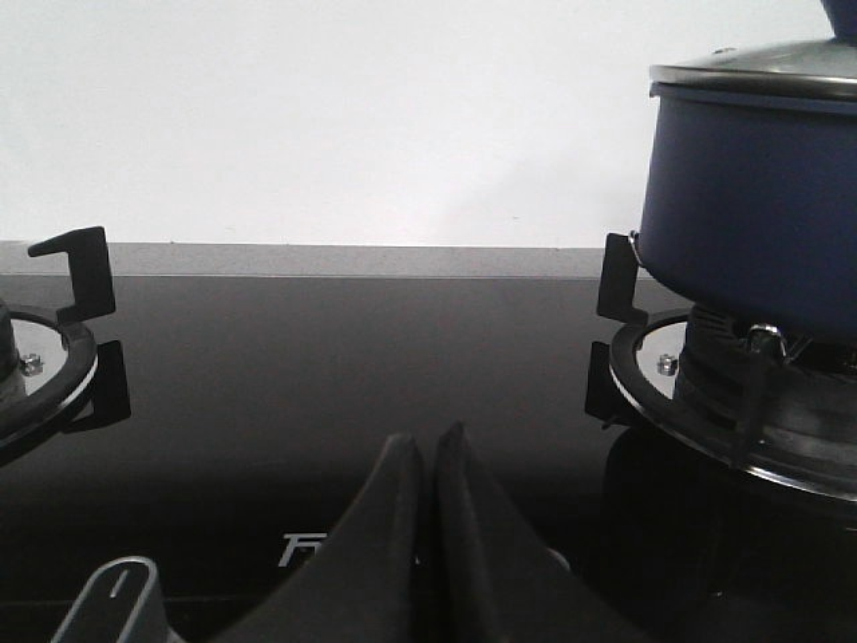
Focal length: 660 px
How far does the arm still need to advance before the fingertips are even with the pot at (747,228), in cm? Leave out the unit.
14
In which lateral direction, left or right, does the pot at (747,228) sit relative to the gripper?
right
